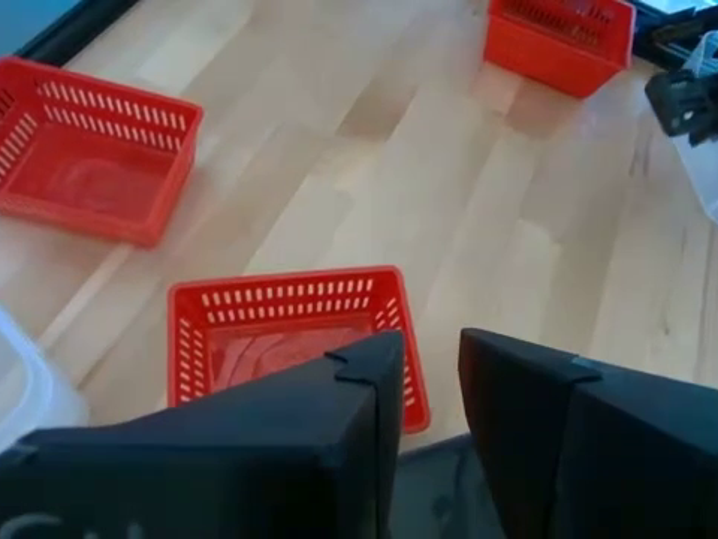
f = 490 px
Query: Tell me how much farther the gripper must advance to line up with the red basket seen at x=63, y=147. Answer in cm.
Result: 30.7 cm.
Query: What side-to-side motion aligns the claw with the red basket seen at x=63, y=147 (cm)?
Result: Left: 27.5 cm.
